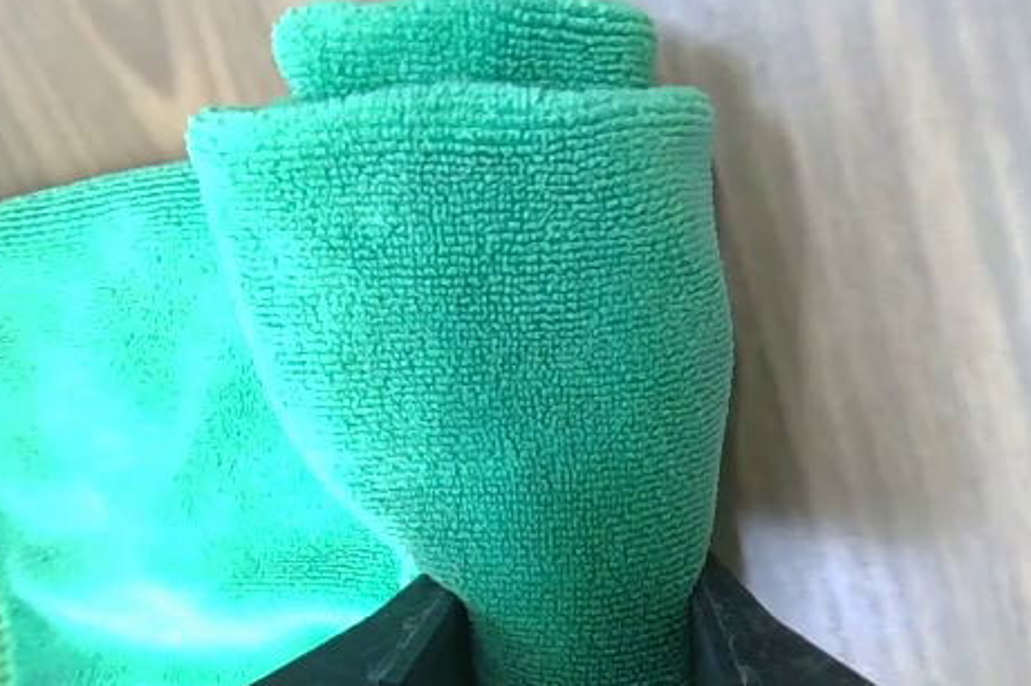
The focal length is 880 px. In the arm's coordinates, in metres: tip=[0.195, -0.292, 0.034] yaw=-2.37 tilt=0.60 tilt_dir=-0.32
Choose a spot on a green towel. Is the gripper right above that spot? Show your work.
Green towel: at (503, 299)
Going straight down, the gripper lands at: (583, 563)
Offset right in the image: about -0.001 m
Offset up in the image: about 0.049 m
Image right, in the arm's axes = (cos(yaw), sin(yaw)) = (cos(-2.37), sin(-2.37)) = (-0.717, -0.697)
Image up, in the arm's axes = (-sin(yaw), cos(yaw)) = (0.697, -0.717)
Move = offset right * image right + offset up * image up = -0.001 * (-0.717, -0.697) + 0.049 * (0.697, -0.717) = (0.035, -0.034) m
Goal = tip + move = (0.195, -0.292) + (0.035, -0.034) = (0.230, -0.326) m
Length of the move = sqrt(0.035^2 + (-0.034)^2) = 0.049 m
Lined up (within 0.02 m)? 0.049 >= 0.02, so no
